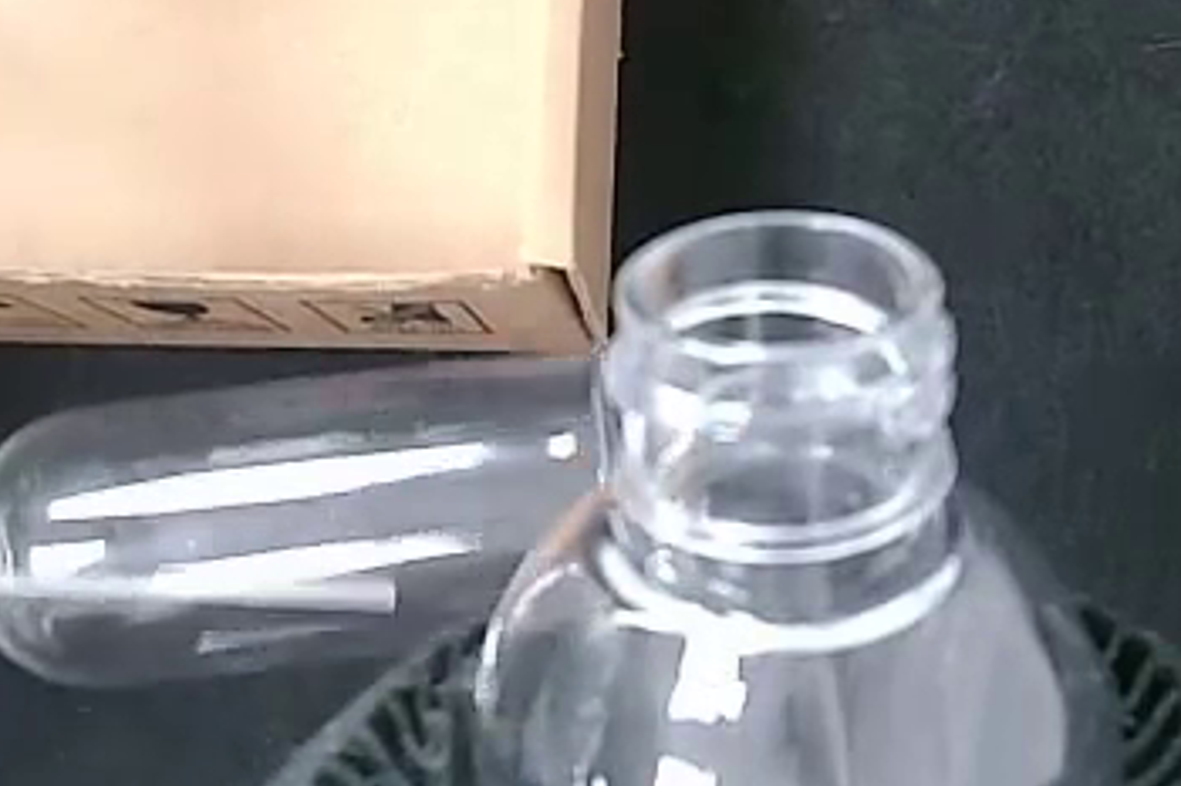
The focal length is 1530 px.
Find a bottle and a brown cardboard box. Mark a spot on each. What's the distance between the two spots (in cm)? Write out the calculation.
Bottle: pixel (285, 521), depth ≈ 23.5 cm
Brown cardboard box: pixel (291, 96), depth ≈ 26.6 cm
Offset in the image plane ≈ 7.3 cm
Depth offset = 26.6 − 23.5 = 3.1 cm
Distance = √(offset in the image plane² + depth offset²) = √(7.3² + 3.1²) = 7.9 cm
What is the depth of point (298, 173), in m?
0.26
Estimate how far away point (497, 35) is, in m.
0.27
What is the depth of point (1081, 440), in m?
0.25
